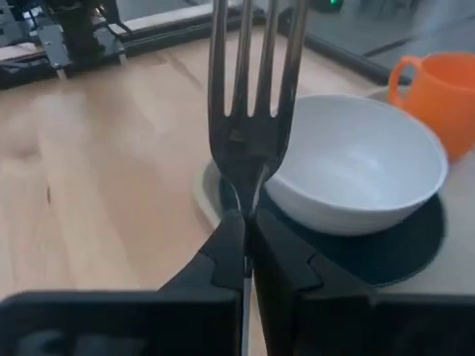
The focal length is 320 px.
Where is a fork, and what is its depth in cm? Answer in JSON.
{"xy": [248, 137], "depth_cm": 10.6}
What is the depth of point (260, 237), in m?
0.088
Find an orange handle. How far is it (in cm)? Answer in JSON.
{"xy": [409, 59], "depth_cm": 36.3}
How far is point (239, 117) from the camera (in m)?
0.105
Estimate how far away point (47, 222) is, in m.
0.317
